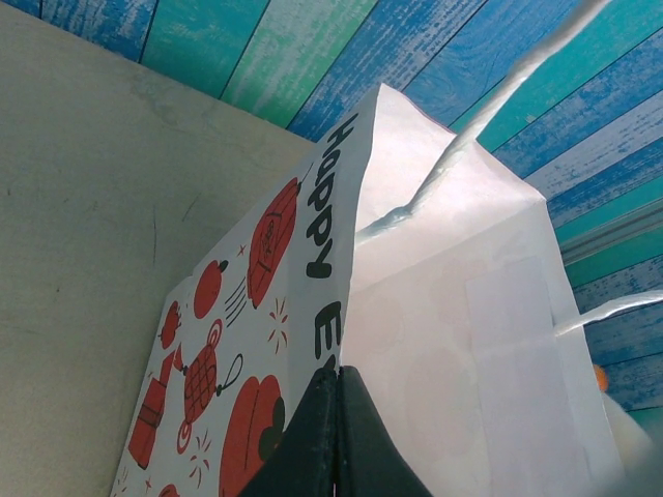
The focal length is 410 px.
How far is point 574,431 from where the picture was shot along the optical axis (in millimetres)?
159

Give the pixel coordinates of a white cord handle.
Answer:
(494, 107)

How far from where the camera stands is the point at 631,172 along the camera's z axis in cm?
65.8

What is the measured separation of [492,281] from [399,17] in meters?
0.347

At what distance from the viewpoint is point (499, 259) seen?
208 mm

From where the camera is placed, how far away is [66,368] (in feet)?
0.935

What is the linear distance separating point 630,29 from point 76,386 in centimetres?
64.3

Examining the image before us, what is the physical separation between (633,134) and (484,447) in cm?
60.3

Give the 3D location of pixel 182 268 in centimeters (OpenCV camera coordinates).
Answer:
(-13.7, 1.8, 36.7)

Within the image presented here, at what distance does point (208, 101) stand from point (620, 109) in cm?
54.4

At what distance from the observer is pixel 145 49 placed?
44.5 centimetres

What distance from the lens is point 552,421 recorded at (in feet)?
0.546

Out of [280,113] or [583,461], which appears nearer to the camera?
[583,461]

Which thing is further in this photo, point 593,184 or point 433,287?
point 593,184

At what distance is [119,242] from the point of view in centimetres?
34.5

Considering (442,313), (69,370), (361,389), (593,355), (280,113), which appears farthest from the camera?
(593,355)

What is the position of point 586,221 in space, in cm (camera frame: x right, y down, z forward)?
(49.1, -5.4, 77.6)

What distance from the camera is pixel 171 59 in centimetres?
45.8
